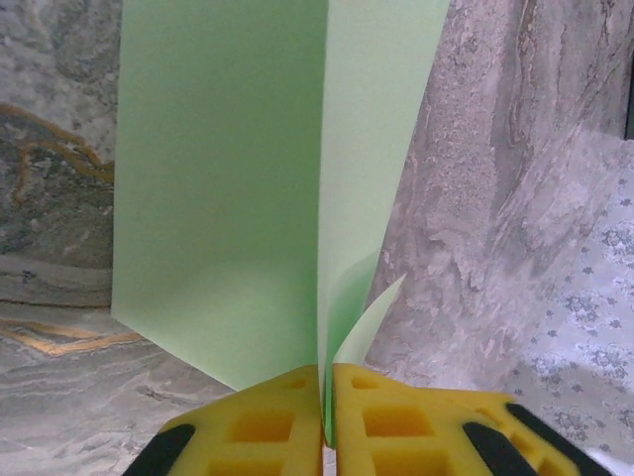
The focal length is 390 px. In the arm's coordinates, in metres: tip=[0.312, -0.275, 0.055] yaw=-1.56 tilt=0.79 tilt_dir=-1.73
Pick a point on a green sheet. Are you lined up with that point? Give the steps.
Green sheet: at (263, 143)
Spot straight below the gripper: (244, 313)
Error right in the picture ≈ 0.011 m
Error up in the picture ≈ 0.049 m
Picture right, in the arm's axes = (cos(yaw), sin(yaw)) = (cos(-1.56), sin(-1.56)) = (0.011, -1.000)
Picture up, in the arm's axes = (-sin(yaw), cos(yaw)) = (1.000, 0.011)
Move = error right × picture right + error up × picture up = 0.011 × (0.011, -1.000) + 0.049 × (1.000, 0.011) = (0.049, -0.010) m
Target = tip + move = (0.312, -0.275) + (0.049, -0.010) = (0.361, -0.285) m
Length of the move = √(0.049² + (-0.010)²) = 0.050 m
Lined up (within 0.02 m)? 0.050 ≥ 0.02, so no
